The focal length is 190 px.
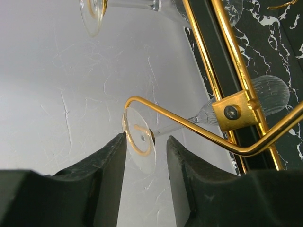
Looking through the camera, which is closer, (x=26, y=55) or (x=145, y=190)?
(x=26, y=55)

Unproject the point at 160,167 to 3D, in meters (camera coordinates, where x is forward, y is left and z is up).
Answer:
(0.405, -0.027, -0.117)

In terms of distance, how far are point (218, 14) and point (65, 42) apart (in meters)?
0.36

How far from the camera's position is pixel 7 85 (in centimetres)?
31.1

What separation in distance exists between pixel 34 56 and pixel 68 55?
0.06 m

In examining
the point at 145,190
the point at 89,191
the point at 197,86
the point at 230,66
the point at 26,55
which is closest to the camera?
the point at 89,191

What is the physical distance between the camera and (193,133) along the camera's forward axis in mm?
459

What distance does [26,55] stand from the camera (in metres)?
0.33

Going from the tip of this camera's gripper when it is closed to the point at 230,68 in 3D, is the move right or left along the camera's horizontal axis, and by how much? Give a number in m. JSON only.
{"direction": "right", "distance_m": 0.039}

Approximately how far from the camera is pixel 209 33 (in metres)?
0.09

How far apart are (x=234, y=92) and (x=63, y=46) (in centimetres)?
36.9

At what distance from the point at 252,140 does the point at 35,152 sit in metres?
0.33

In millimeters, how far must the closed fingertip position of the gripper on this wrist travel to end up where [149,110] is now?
272

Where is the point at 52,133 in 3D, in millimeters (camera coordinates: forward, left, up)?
(327, 170, -34)

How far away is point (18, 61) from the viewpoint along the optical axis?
32.4 cm

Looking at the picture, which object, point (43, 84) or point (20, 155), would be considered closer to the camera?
point (20, 155)

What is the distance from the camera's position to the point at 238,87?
0.08 m

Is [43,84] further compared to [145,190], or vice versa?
[145,190]

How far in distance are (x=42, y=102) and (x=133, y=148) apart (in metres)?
0.24

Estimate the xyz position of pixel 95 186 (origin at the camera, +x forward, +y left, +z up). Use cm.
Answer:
(6.4, 1.8, -2.5)

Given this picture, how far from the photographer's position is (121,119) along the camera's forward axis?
1.271ft

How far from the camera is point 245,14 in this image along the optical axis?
1.100ft

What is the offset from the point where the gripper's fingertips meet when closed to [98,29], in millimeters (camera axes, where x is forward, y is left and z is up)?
(45, 50, 109)

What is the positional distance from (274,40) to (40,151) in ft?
1.43

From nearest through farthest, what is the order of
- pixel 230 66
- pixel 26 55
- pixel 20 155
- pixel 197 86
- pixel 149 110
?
pixel 230 66 → pixel 20 155 → pixel 26 55 → pixel 149 110 → pixel 197 86

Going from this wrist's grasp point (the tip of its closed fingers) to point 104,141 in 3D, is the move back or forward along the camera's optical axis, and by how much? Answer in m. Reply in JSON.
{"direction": "forward", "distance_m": 0.215}

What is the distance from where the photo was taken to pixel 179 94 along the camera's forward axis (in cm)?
46.3
